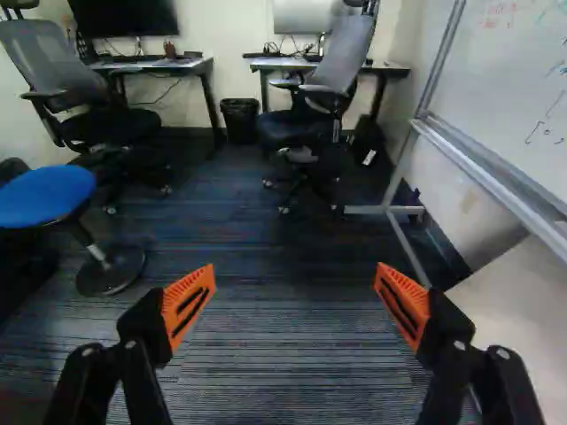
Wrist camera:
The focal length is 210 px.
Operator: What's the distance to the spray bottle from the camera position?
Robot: not found
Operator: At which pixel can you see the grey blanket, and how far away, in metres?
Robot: not in the image
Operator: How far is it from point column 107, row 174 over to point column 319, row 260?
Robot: about 1.70 m
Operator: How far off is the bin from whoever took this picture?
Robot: about 2.12 m
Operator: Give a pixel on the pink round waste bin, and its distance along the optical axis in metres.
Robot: not in the image
